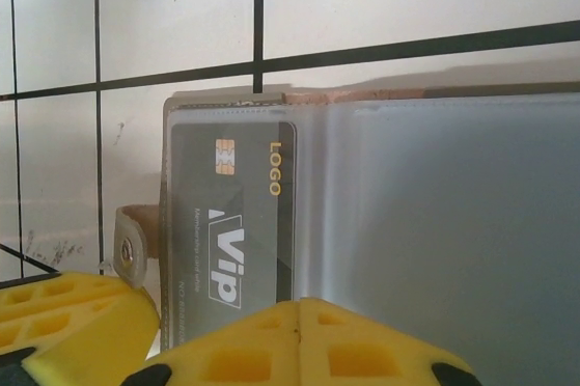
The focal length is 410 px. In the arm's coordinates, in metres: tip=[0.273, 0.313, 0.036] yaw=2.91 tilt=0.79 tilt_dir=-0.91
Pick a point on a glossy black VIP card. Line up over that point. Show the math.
Glossy black VIP card: at (230, 262)
Spot straight below the gripper: (336, 303)
Error right in the image ~ -0.039 m
Error up in the image ~ 0.006 m
Image right, in the arm's axes = (cos(yaw), sin(yaw)) = (cos(2.91), sin(2.91)) = (-0.973, 0.230)
Image up, in the arm's axes = (-sin(yaw), cos(yaw)) = (-0.230, -0.973)
Move = error right * image right + error up * image up = -0.039 * (-0.973, 0.230) + 0.006 * (-0.230, -0.973) = (0.037, -0.015) m
Target = tip + move = (0.273, 0.313) + (0.037, -0.015) = (0.310, 0.298) m
Distance to move = sqrt(0.037**2 + (-0.015)**2) = 0.040 m
Already lined up (within 0.02 m)? 0.040 >= 0.02, so no
